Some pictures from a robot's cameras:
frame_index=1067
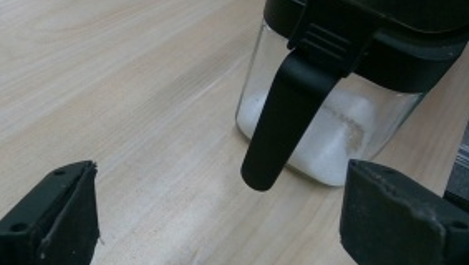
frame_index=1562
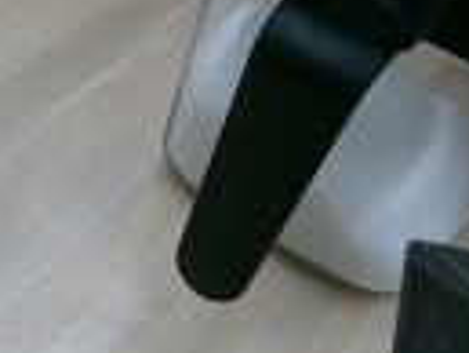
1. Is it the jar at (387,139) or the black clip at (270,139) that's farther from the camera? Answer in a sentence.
In terms of distance to the camera, between the jar at (387,139) and the black clip at (270,139) the larger belongs to the jar.
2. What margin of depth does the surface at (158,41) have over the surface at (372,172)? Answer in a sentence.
With the surface at (372,172) set to zero depth, the surface at (158,41) sits at 6.8 cm.
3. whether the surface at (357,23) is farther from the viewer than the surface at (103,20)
No
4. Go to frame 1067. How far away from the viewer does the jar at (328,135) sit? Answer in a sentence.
The jar at (328,135) appears at a camera distance of 17.2 cm.
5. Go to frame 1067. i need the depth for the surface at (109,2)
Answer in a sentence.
From the lens, the surface at (109,2) is about 27.2 cm away.
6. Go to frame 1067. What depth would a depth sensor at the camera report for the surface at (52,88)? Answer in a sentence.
In camera coordinates, the surface at (52,88) has a depth of 19.8 cm.
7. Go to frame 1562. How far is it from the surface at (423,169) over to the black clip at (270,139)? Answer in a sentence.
The actual distance between the surface at (423,169) and the black clip at (270,139) is close to 4.6 cm.
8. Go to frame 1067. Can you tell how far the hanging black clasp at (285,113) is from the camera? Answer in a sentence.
The z-distance from the camera to the hanging black clasp at (285,113) is 13.4 cm.
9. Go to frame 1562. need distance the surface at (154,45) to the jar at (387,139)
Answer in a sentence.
The jar at (387,139) lies at a distance from the surface at (154,45) of about 9.5 cm.
